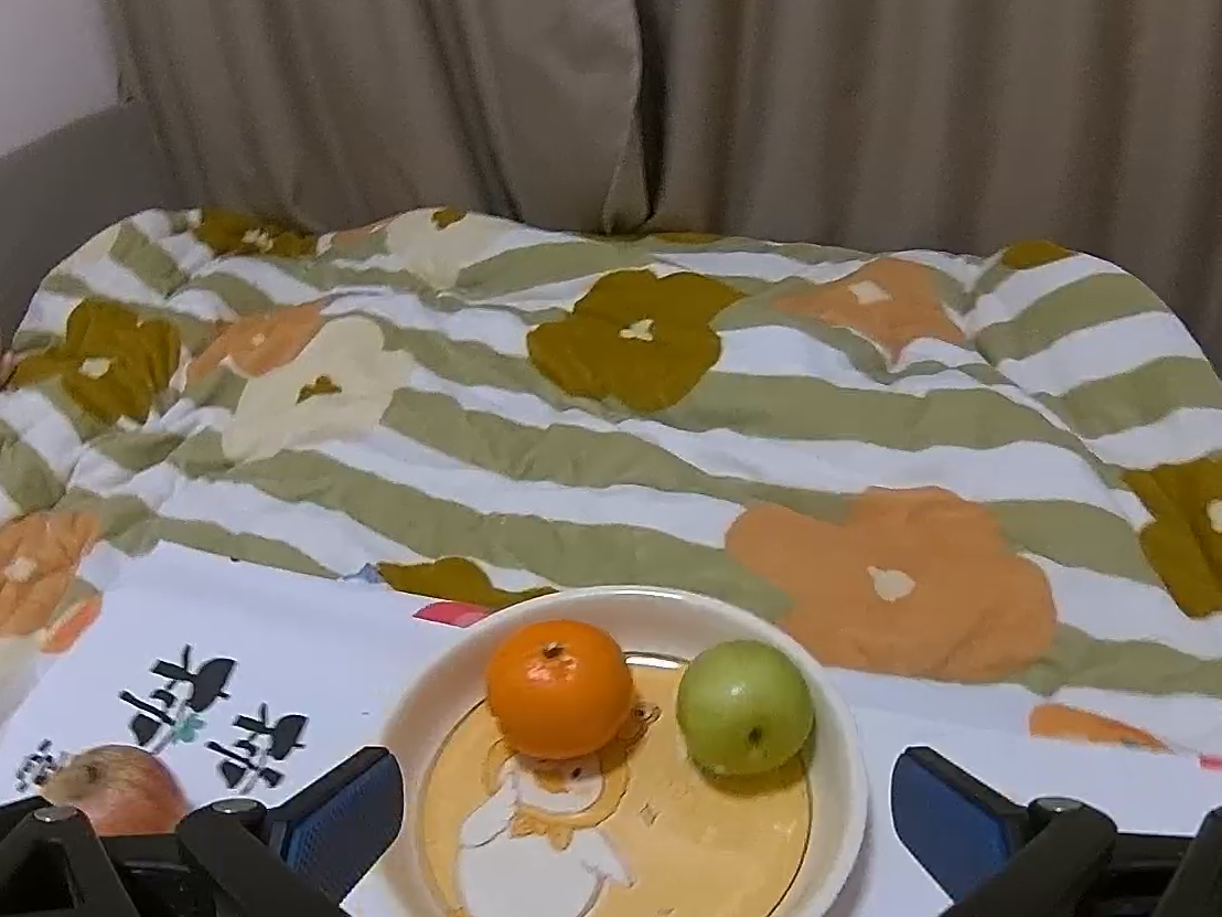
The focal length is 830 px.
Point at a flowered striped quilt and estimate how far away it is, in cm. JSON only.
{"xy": [629, 413], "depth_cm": 88.3}
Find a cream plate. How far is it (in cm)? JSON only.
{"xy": [838, 834], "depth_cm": 28.5}
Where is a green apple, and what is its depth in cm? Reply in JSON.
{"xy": [747, 705], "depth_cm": 30.9}
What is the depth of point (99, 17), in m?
1.16
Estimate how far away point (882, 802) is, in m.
0.32
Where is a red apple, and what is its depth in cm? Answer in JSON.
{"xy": [126, 786], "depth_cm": 27.8}
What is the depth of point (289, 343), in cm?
103.5
